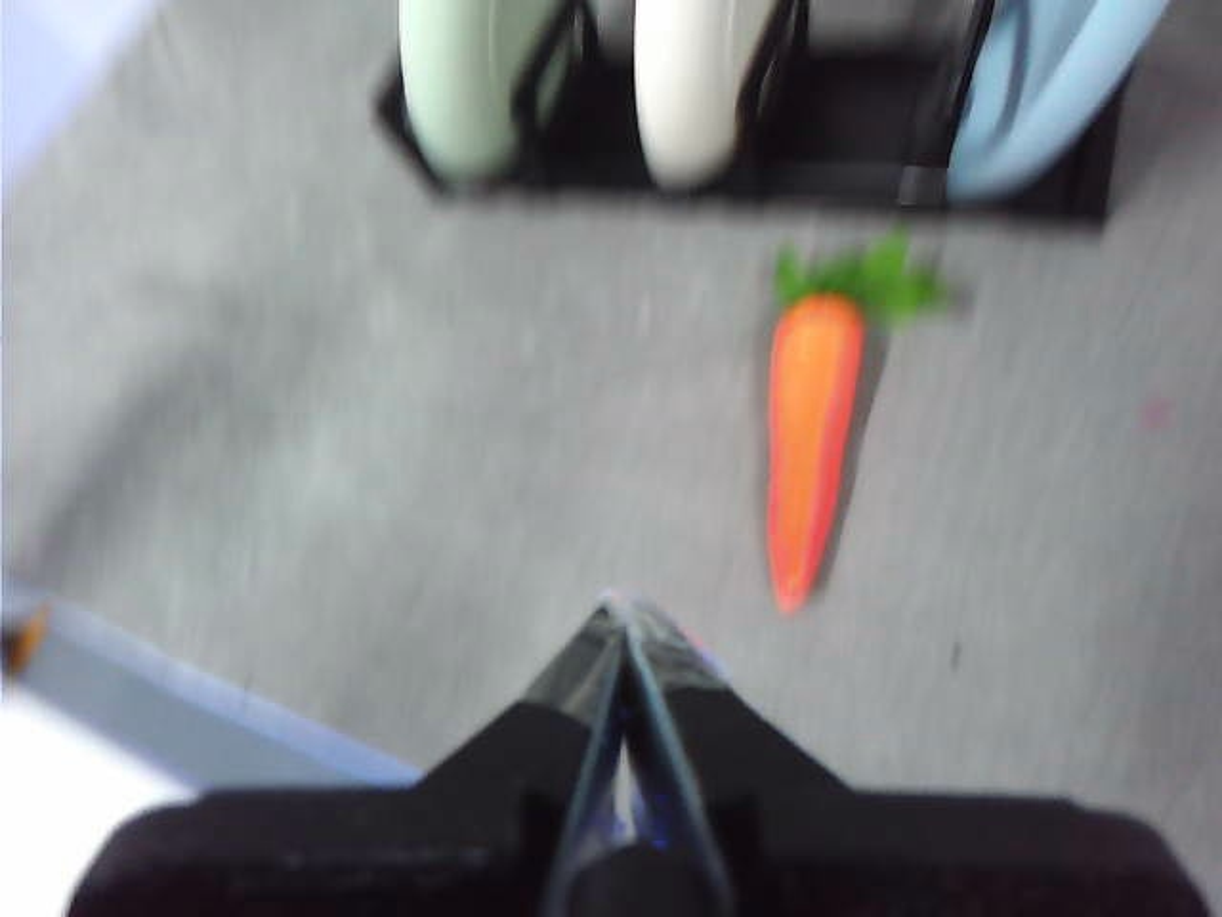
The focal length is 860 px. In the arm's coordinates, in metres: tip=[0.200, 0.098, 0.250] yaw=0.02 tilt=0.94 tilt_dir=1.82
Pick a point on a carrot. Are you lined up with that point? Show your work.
Carrot: at (816, 430)
Spot straight below the gripper: (811, 832)
Offset right in the image ~ 0.023 m
Offset up in the image ~ 0.159 m
Image right, in the arm's axes = (cos(yaw), sin(yaw)) = (cos(0.02), sin(0.02)) = (1.000, 0.020)
Image up, in the arm's axes = (-sin(yaw), cos(yaw)) = (-0.020, 1.000)
Move = offset right * image right + offset up * image up = 0.023 * (1.000, 0.020) + 0.159 * (-0.020, 1.000) = (0.020, 0.159) m
New position = tip + move = (0.200, 0.098) + (0.020, 0.159) = (0.220, 0.257) m
Distance to move = sqrt(0.020**2 + 0.159**2) = 0.160 m
Lined up (within 0.02 m)? 0.160 >= 0.02, so no
